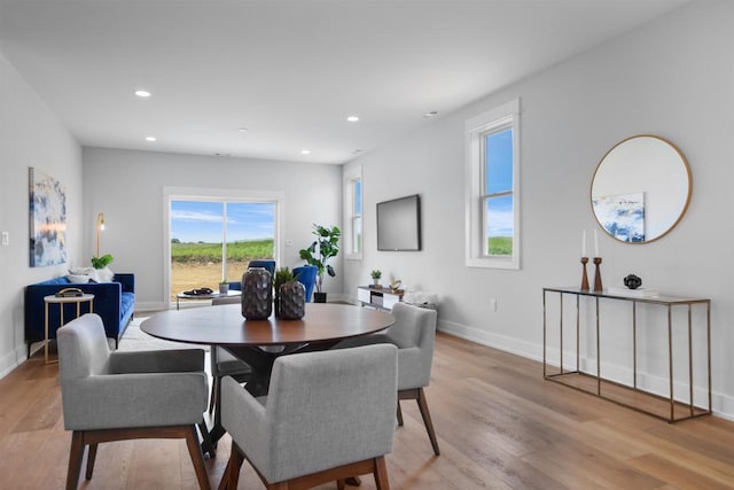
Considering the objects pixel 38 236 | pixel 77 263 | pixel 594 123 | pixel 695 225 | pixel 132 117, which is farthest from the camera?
pixel 77 263

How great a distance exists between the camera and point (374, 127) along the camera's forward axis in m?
6.11

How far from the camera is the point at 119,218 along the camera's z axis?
7.41 meters

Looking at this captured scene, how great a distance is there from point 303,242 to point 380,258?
6.02ft

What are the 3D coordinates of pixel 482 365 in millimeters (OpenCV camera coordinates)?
(980, 1024, 4059)

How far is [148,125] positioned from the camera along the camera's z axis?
5.94m

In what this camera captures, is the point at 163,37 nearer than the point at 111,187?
Yes

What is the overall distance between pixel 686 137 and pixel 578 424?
6.38ft

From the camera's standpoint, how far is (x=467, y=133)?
203 inches

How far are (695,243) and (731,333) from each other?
0.57 m

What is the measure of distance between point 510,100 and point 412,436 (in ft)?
10.8

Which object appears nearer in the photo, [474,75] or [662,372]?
[662,372]

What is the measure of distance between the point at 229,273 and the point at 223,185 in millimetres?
1515

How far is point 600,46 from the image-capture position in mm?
3652

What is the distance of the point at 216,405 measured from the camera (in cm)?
229

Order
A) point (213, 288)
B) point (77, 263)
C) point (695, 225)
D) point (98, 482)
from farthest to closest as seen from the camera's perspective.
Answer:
point (213, 288)
point (77, 263)
point (695, 225)
point (98, 482)

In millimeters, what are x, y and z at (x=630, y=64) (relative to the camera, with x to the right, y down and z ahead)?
(1897, -1298, 3439)

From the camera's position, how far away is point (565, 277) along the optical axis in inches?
156

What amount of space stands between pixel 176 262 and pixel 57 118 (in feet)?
9.64

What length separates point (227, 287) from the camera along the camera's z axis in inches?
235

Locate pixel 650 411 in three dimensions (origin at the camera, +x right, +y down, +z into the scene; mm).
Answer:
(1738, 1018, 2922)

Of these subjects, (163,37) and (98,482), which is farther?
(163,37)

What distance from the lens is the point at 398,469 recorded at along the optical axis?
2.18 meters
